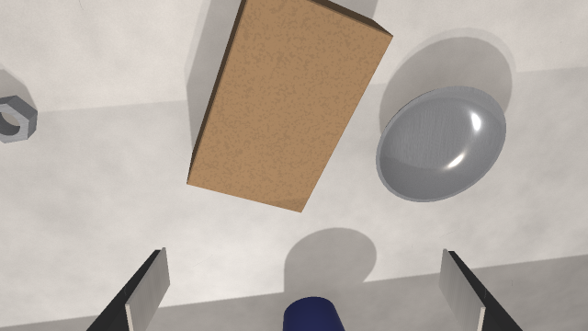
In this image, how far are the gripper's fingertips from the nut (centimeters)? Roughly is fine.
Close to 21 cm.
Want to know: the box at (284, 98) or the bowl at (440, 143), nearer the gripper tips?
The box — that one's closer.
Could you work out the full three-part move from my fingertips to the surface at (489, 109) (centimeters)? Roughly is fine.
13 cm right, 4 cm up and 15 cm forward, gripper frame.
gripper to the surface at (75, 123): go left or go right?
Confirmed: left.
